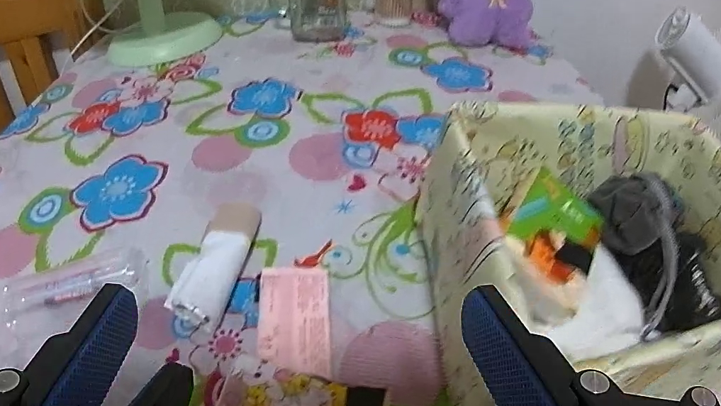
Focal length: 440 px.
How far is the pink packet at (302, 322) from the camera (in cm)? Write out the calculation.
Actual size: about 3.9 cm
Opposite edges: (257, 326), (330, 321)
Size in the image = sqrt((330 - 257)^2 + (326 - 321)^2) = 73 px
Distance from the camera = focal length * actual size / size in the image = 440 * 3.9 / 73 = 23.5 cm
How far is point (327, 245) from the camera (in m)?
0.278
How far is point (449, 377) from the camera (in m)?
0.188
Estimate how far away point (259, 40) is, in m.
0.577
